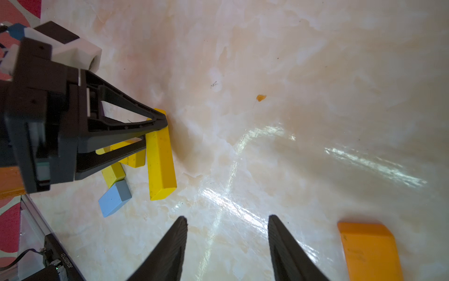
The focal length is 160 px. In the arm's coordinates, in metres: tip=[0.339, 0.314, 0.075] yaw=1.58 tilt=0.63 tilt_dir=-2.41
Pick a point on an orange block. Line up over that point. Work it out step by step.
Orange block: at (369, 250)
Spot straight below the gripper: (254, 193)
Gap right in the picture ~ 0.082 m
Gap up in the picture ~ -0.018 m
Picture right, in the arm's axes = (cos(yaw), sin(yaw)) = (cos(1.58), sin(1.58)) = (-0.009, 1.000)
Picture up, in the arm's axes = (-sin(yaw), cos(yaw)) = (-1.000, -0.009)
Move = gap right * picture right + gap up * picture up = 0.082 * (-0.009, 1.000) + (-0.018) * (-1.000, -0.009) = (0.017, 0.082) m
New position = tip + move = (0.339, 0.314) + (0.017, 0.082) = (0.356, 0.396) m
Distance to move = sqrt(0.017**2 + 0.082**2) = 0.084 m
Lined up before the move (within 0.02 m)? 0.084 >= 0.02, so no
